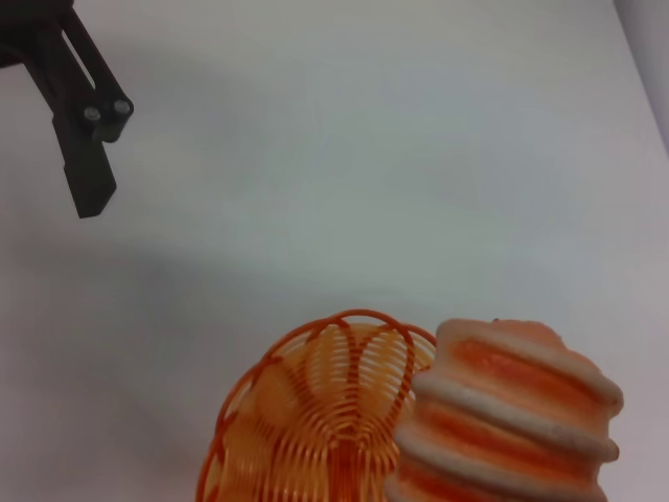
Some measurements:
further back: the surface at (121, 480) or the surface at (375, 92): The surface at (375, 92).
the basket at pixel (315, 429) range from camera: 30.3 cm.
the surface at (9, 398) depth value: 27.1 cm.
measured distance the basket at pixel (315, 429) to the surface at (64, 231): 15.8 cm.
